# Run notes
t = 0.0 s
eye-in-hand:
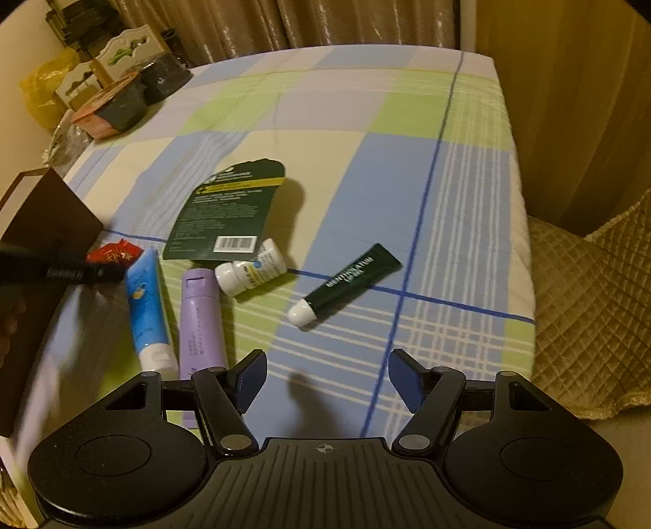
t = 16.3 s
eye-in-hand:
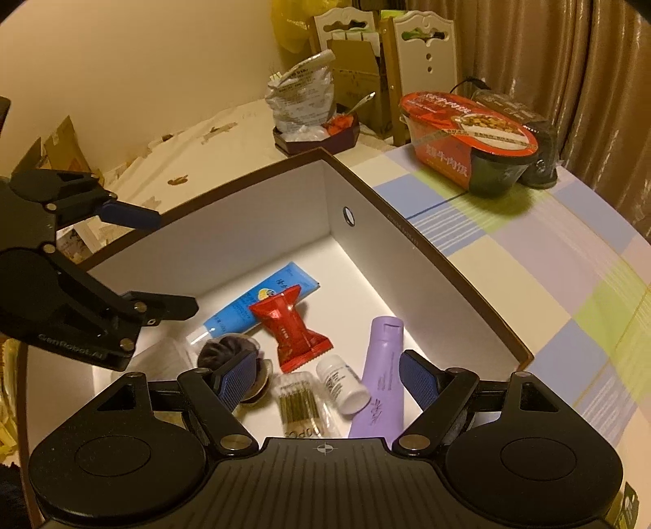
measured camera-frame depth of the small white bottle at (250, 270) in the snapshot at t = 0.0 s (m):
0.214
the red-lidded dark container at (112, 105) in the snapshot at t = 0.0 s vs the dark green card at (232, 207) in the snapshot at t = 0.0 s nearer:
dark green card
